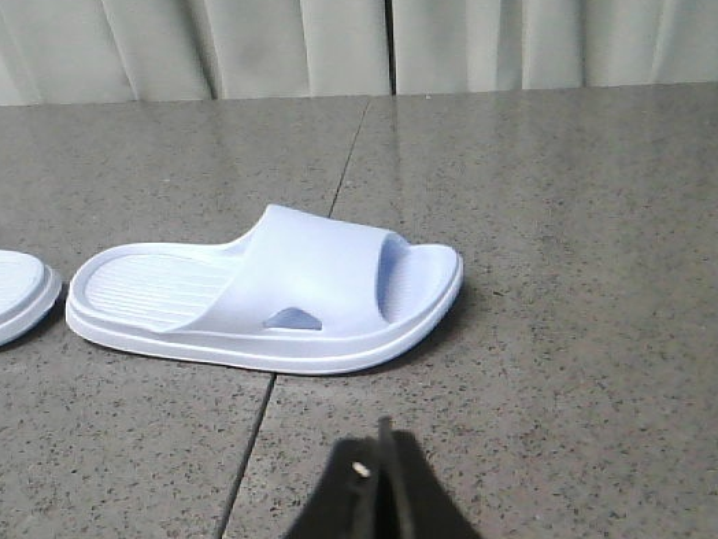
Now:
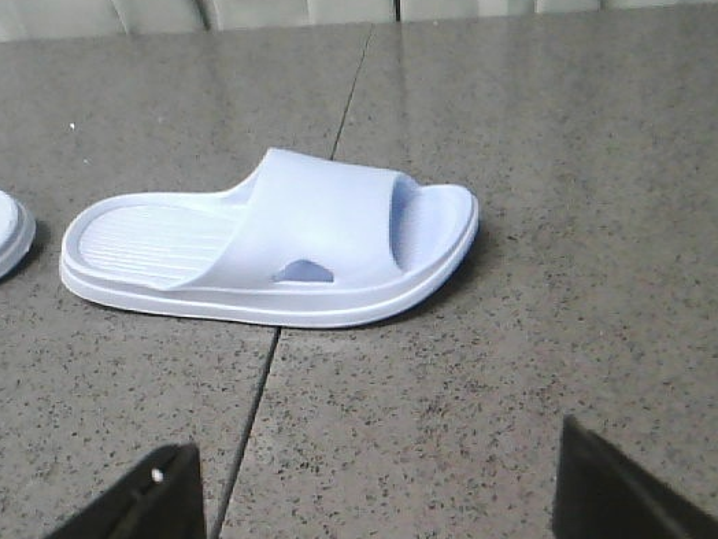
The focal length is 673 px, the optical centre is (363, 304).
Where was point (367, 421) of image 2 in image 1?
hidden
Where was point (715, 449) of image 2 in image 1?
[690, 491]
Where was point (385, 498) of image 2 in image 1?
hidden
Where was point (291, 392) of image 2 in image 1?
[285, 434]
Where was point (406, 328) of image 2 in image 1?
[396, 375]
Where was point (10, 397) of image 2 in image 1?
[12, 435]
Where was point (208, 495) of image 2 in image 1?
[202, 531]
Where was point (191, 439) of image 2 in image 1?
[187, 477]
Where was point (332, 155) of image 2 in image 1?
[329, 215]
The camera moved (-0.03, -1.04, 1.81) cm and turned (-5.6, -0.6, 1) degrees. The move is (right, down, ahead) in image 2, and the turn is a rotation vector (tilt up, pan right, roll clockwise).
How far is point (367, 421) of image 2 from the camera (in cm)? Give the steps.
Match in image 1: hidden, so can't triangulate
Depth ≈ 30.6 cm
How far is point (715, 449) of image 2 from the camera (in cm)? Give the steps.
Match in image 1: (690, 491)
Lens distortion: small
Without the rotation = (690, 491) rotated by (5.6, 0.6, -1) degrees = (694, 417)
Parallax in y = 417 - 449 = -32 px
Pixels from centre = 417 - 304 = 113 px
Depth = (focal length * move down - pixels from centre * move ahead) / parallax = (673 * (-1.04) - 113 * 1.81) / (-32) = (-699.92 - 204.53) / (-32) = -904.45 / (-32) = 28.3 cm
